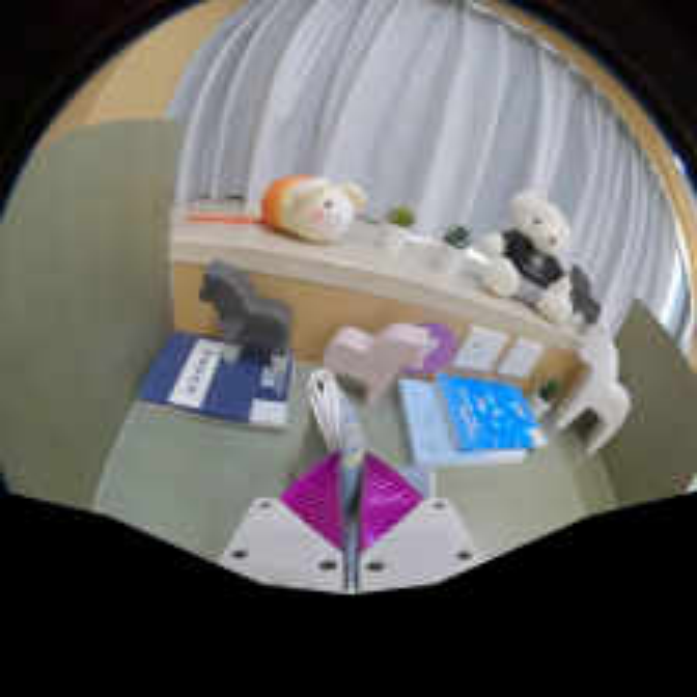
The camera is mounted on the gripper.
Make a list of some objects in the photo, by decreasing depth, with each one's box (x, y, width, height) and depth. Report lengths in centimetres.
1. small potted plant: [529, 377, 31, 40], 50.3 cm
2. white wall socket: [498, 339, 47, 38], 48.5 cm
3. small potted plant: [380, 205, 37, 50], 47.8 cm
4. white wall socket: [454, 327, 53, 43], 46.8 cm
5. purple round object: [401, 324, 56, 53], 46.8 cm
6. small potted plant: [433, 224, 37, 53], 45.6 cm
7. white teddy bear: [479, 190, 94, 134], 45.2 cm
8. blue book: [436, 373, 112, 78], 44.8 cm
9. pink horse figurine: [324, 324, 105, 84], 39.3 cm
10. light blue book: [398, 380, 128, 87], 39.2 cm
11. orange and white plush toy: [190, 174, 177, 69], 37.4 cm
12. blue book: [137, 333, 159, 96], 35.6 cm
13. dark gray horse figurine: [199, 261, 93, 116], 35.0 cm

